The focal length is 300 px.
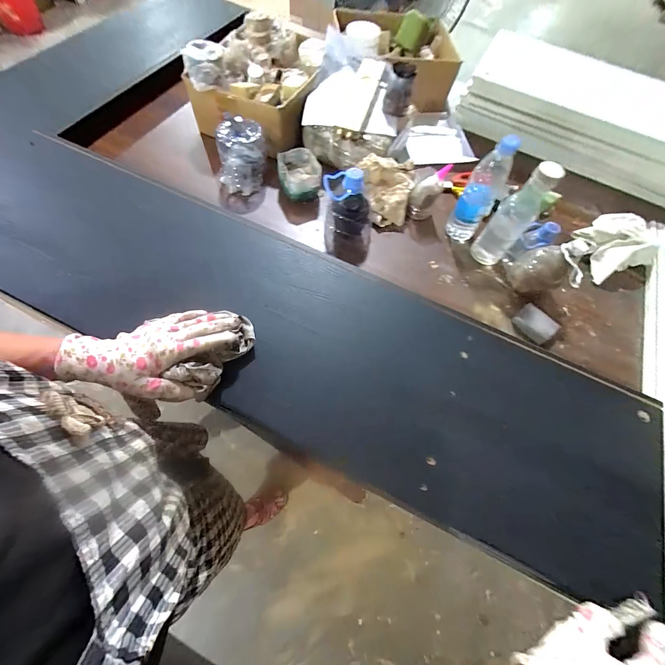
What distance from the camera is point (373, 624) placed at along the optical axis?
100.7 centimetres

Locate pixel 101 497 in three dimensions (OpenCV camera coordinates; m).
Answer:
(-0.170, 0.121, 0.220)

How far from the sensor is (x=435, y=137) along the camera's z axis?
2.659ft

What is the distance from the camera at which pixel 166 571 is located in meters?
0.244

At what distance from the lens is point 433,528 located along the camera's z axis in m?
1.147

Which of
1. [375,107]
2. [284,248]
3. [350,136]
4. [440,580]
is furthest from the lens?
[440,580]

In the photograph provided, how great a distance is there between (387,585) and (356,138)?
4.493 feet

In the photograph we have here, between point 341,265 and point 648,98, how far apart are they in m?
0.880

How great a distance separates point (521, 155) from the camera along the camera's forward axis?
73.9cm

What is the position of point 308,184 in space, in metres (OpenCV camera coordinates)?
(-0.052, -0.316, 0.641)

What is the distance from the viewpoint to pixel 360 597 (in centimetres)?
104.2

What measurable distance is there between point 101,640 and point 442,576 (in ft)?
4.322

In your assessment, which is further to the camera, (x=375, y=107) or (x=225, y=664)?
(x=225, y=664)

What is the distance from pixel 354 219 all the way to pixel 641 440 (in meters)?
0.567

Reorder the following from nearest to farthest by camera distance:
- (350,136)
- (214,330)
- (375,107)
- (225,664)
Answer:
(214,330) < (350,136) < (375,107) < (225,664)

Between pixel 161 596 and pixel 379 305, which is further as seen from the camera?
pixel 379 305

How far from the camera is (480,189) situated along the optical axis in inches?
22.54

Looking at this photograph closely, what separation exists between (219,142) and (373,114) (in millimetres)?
349

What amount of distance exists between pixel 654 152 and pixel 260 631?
1.692 m

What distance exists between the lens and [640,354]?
56.9 cm

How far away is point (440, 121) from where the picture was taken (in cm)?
83.9

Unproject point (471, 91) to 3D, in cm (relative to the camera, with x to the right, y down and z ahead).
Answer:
(33.5, -57.8, 72.1)

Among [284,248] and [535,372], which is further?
[284,248]
